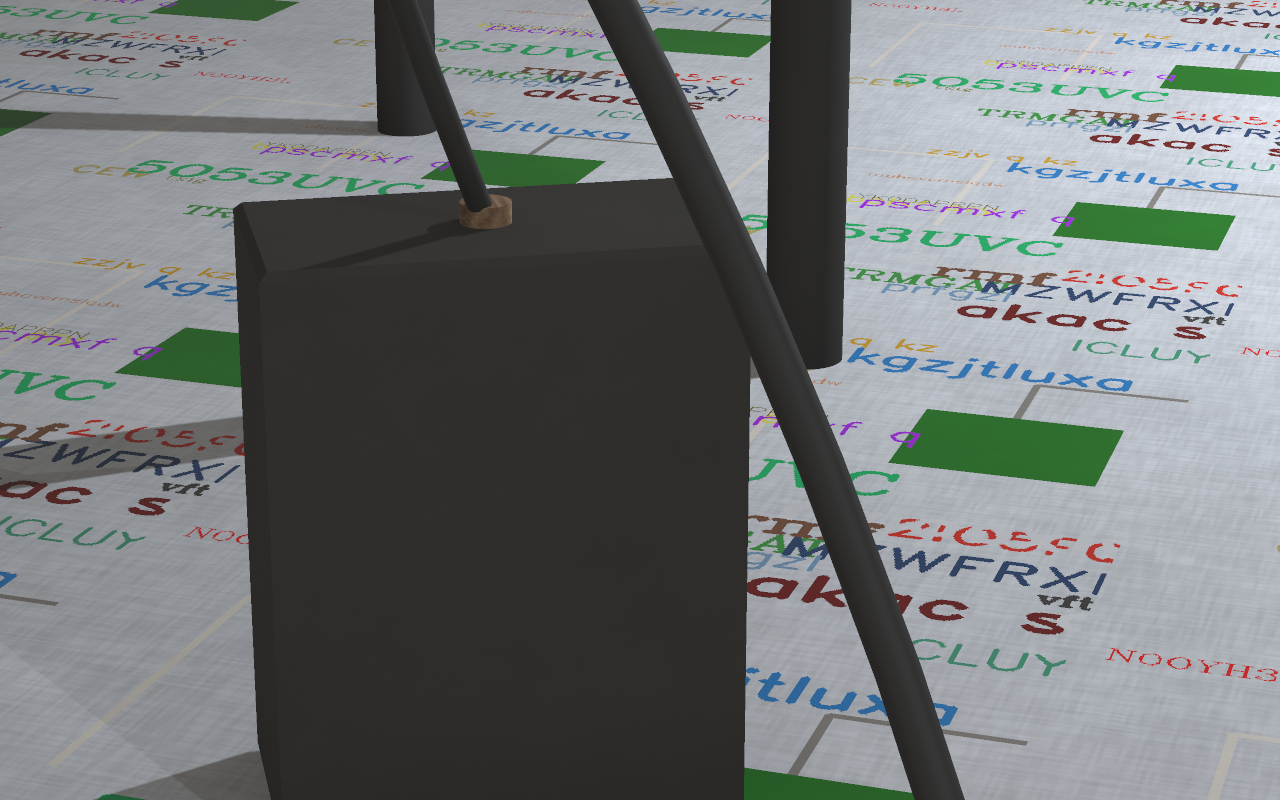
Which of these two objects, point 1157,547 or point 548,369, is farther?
point 1157,547

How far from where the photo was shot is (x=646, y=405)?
0.671 meters

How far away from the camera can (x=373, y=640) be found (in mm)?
675

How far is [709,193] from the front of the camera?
1.199 ft

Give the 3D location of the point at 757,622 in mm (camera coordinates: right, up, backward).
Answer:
(33, -63, -824)

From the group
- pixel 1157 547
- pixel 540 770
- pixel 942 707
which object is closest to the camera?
pixel 540 770

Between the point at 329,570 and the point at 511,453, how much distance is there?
0.050 meters

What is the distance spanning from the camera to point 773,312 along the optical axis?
36.1cm

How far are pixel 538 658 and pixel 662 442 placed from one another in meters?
0.060

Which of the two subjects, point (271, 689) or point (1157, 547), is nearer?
point (271, 689)

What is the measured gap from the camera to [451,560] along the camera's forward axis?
673 millimetres

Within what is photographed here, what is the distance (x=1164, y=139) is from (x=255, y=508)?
2.473 feet

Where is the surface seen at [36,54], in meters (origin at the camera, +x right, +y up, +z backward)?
(-0.318, 0.182, -1.522)

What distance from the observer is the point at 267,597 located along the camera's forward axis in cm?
68.1

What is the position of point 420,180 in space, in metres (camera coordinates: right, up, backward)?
(-0.097, 0.097, -1.282)

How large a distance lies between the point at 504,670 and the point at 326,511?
0.060 metres

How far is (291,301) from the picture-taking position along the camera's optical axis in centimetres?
64.4

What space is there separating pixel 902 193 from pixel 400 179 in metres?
0.222

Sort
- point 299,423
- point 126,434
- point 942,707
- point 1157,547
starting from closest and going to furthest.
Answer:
point 299,423
point 942,707
point 1157,547
point 126,434

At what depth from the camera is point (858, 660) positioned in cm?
80.0

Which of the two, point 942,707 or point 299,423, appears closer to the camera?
point 299,423

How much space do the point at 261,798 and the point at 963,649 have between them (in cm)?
20.6

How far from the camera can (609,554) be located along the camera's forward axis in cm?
68.2
